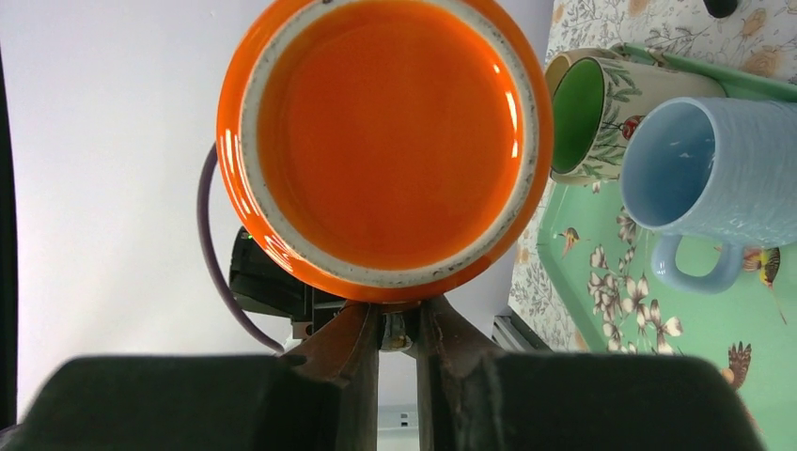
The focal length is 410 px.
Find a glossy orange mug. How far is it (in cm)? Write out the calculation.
Position in the image: (385, 126)
Opposite edges: (218, 151), (551, 151)
Size in the image = 551 - 218 = 333 px
Actual size ≈ 7.8 cm
Distance from the camera = focal length · actual size / size in the image = 410 · 7.8 / 333 = 9.6 cm
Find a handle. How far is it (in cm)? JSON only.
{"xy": [710, 284], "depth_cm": 28.6}
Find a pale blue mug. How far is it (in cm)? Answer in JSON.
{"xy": [718, 138], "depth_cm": 23.5}
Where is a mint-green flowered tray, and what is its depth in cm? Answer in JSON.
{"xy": [634, 317], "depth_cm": 41.5}
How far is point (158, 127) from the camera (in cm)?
69.6
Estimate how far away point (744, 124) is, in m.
0.237
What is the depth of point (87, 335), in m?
0.774
